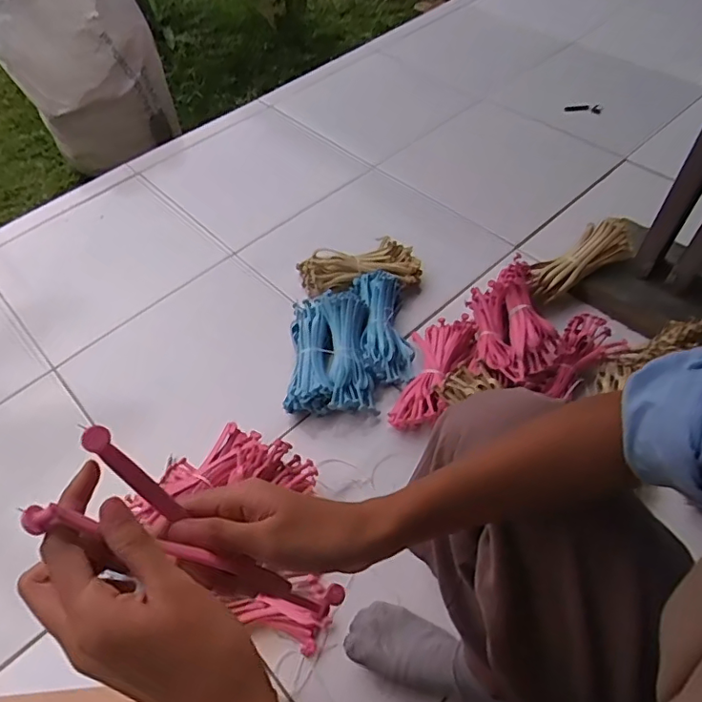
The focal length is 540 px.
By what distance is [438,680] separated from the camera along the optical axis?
1.920 ft

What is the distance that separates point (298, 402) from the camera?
2.647 feet

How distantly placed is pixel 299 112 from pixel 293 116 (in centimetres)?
3.8

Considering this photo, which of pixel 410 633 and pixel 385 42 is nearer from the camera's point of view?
pixel 410 633

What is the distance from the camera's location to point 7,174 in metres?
1.711

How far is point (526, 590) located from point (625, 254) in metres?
0.674

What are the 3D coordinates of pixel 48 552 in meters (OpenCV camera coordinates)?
(-0.133, 0.089, 0.238)

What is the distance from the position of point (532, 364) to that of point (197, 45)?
175.6 cm

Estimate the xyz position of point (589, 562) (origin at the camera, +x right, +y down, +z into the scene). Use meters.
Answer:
(0.170, 0.150, 0.384)

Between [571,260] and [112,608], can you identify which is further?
[571,260]

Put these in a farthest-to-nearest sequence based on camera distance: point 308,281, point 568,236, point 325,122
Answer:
point 325,122 > point 568,236 > point 308,281

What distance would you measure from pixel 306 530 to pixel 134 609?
0.092 meters

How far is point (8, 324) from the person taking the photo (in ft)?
3.343

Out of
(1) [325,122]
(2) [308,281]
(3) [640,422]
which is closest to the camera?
(3) [640,422]

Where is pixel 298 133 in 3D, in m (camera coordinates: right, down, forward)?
(-0.145, -0.595, 1.474)

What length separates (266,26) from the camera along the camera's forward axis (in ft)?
6.133

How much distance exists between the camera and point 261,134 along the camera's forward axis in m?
1.476

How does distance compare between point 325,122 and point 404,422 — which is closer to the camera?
point 404,422

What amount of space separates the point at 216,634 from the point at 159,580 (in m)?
0.034

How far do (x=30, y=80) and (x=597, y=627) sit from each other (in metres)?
1.538

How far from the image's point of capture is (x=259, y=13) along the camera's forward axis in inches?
72.50

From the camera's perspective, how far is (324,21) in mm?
2094

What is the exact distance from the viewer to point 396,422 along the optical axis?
0.797 meters
